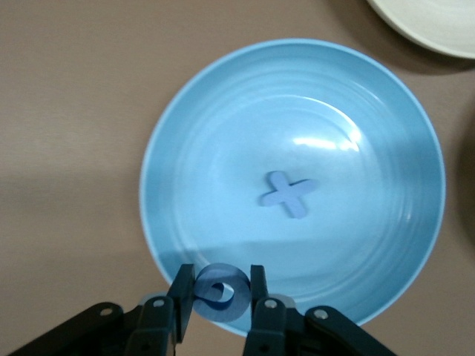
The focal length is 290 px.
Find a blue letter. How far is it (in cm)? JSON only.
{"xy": [220, 291], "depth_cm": 14.5}
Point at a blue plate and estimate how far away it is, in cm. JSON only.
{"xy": [386, 245], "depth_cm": 20.5}
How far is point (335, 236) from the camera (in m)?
0.209
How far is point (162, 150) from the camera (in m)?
0.183
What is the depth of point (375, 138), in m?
0.200
